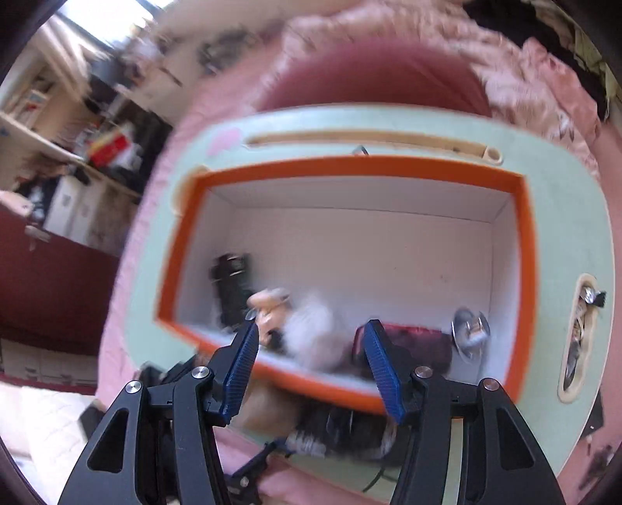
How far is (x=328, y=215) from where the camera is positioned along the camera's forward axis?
19.5cm

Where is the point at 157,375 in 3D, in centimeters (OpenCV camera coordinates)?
(-16.0, 11.6, 19.4)

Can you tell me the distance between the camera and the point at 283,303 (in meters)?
0.18

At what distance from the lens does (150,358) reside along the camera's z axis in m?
0.25

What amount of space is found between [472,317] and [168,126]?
175.7 cm

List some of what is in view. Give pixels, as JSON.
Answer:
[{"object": "orange box", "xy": [524, 248]}]

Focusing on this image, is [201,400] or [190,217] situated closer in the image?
[201,400]

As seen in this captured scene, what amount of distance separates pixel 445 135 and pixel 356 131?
0.293 ft

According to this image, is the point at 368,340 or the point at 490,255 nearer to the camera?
the point at 368,340

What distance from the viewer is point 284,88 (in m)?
0.26

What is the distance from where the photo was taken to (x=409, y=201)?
15.6 centimetres

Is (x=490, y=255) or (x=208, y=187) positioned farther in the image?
(x=208, y=187)

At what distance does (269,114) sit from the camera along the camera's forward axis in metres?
0.27

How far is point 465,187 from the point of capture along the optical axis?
0.12 metres

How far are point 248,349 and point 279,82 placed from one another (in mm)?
346

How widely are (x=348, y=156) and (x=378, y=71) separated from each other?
16.2cm

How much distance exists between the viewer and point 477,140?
6.38 inches

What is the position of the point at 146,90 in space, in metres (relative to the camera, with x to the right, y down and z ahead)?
(-0.879, -0.933, 0.791)
